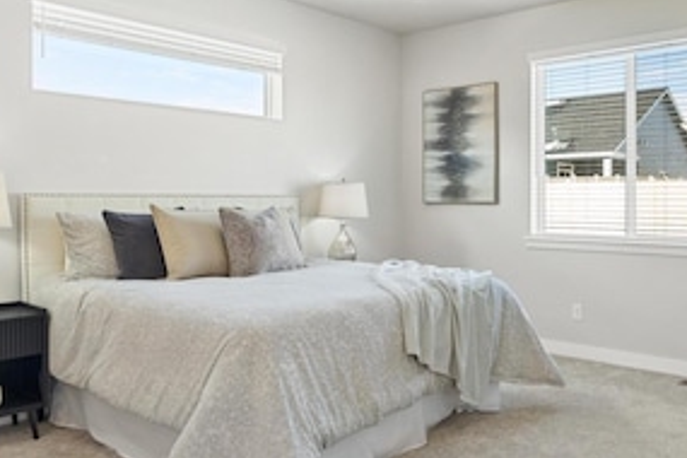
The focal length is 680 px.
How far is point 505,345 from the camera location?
141 inches

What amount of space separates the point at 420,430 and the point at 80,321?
1.63 m

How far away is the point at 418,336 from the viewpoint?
9.90ft

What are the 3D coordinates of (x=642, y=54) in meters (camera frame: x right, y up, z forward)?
(2.01, 1.17, 4.41)

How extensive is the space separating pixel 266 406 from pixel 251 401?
60mm

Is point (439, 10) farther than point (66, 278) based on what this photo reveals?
Yes

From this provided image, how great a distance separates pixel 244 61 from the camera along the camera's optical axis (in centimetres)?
463

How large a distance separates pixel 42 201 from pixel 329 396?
2.00 meters

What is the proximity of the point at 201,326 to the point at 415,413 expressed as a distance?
1.11 meters

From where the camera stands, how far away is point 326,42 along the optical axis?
5.15m

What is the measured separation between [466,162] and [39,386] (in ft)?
11.0

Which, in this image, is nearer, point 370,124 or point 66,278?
point 66,278

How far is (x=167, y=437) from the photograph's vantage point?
2.78 m

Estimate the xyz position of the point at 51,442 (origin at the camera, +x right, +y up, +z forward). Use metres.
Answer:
(-1.33, -0.98, 3.25)

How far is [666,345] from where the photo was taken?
4311 millimetres

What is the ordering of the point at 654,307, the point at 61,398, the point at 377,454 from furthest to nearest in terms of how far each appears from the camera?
the point at 654,307 → the point at 61,398 → the point at 377,454

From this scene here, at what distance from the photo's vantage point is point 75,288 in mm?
3365

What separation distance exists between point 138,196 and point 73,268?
2.16ft

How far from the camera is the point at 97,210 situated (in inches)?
151

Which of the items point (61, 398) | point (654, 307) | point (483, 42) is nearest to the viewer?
point (61, 398)

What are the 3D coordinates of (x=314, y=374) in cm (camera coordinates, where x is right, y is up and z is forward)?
(-10, -53, 254)

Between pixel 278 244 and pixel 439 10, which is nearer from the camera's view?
pixel 278 244

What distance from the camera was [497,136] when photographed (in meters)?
5.16
